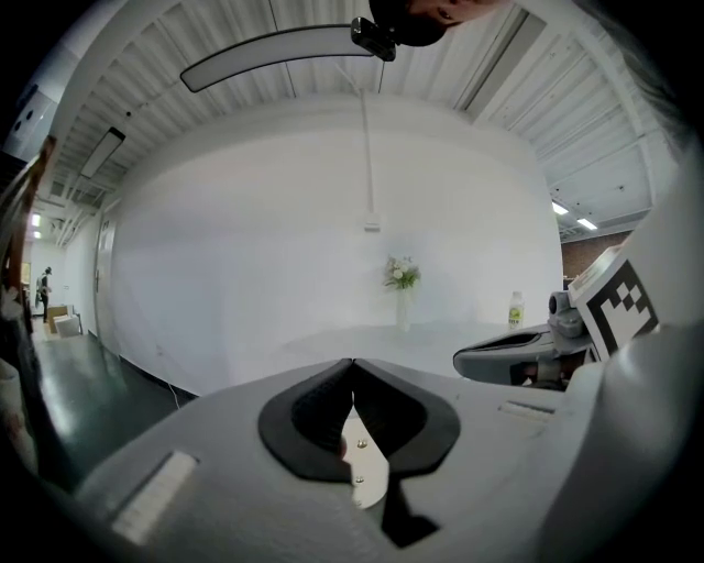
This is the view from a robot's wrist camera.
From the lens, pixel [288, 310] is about 87 cm away.
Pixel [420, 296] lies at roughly 89 cm from the camera.
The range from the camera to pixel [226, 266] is 87 cm.
